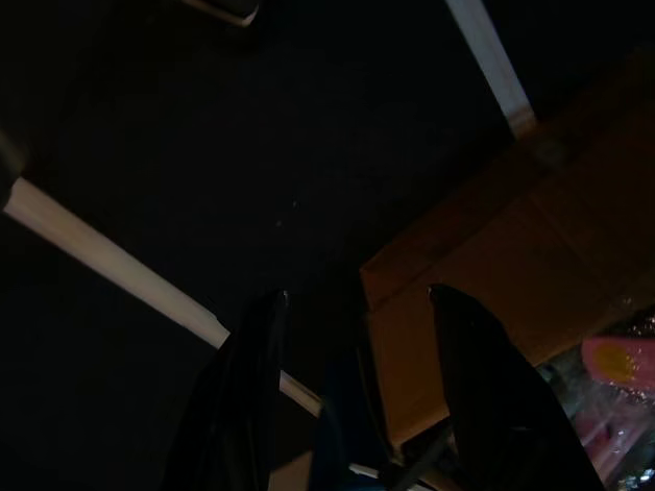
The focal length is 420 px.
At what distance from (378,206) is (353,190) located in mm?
44

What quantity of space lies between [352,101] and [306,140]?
0.239 ft

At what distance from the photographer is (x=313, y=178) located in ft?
1.816

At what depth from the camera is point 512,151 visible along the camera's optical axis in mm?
556

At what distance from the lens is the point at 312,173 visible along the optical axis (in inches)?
21.67

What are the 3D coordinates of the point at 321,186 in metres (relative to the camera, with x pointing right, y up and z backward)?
(-0.008, 0.079, -0.560)

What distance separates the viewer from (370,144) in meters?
0.545

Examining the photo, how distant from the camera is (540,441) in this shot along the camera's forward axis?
6.7 cm

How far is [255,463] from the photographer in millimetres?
72

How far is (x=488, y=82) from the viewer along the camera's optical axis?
0.517 metres

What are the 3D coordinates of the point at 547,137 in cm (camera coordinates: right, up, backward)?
(28.2, 13.9, -54.2)

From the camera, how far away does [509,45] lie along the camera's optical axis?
0.498 m

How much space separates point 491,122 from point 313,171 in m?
0.237

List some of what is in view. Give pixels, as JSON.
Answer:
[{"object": "cardboard box", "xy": [534, 266]}]
